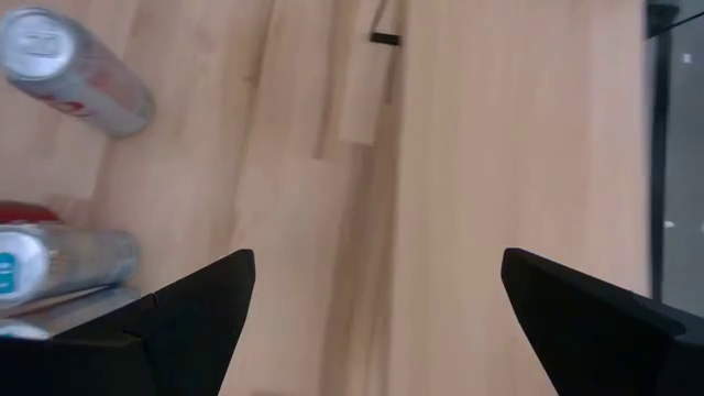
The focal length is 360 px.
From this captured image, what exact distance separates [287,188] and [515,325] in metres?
0.245

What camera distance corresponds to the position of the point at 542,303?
88 mm

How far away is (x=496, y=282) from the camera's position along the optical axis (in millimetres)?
247

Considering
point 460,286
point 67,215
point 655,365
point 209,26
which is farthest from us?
point 209,26

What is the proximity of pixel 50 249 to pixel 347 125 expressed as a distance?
10.93 inches

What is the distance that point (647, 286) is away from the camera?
263 millimetres

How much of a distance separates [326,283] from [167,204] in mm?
181

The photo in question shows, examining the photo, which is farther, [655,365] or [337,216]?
[337,216]

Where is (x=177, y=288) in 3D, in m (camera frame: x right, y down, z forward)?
(-0.037, 0.019, 0.077)

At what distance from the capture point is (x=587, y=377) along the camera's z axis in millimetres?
75

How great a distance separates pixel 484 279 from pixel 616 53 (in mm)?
210

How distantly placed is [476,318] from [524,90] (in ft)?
0.555

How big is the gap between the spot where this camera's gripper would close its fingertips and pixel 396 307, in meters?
0.139

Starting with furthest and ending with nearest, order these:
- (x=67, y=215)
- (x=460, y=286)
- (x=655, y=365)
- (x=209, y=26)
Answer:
(x=209, y=26) > (x=67, y=215) > (x=460, y=286) > (x=655, y=365)

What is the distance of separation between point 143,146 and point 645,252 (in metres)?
0.452

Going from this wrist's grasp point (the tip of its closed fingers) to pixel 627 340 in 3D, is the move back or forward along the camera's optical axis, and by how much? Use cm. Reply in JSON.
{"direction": "back", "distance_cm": 4.4}

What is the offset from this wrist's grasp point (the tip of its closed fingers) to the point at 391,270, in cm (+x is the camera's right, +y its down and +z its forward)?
(1.8, 2.8, 13.1)

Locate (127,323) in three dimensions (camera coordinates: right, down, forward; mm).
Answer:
(-39, 22, 62)

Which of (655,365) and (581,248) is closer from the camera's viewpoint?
(655,365)

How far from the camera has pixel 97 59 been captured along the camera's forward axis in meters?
0.266

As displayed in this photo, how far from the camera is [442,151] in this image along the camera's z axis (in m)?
0.251

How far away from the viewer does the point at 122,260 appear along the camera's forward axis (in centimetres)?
32.1

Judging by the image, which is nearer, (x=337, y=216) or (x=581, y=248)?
(x=581, y=248)

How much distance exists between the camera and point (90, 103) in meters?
0.281

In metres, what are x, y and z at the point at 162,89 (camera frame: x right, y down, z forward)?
(-0.195, -0.116, 0.371)

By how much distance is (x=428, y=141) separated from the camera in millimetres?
251

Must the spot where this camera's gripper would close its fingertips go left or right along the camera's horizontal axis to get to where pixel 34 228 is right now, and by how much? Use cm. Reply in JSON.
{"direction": "left", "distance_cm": 21.3}
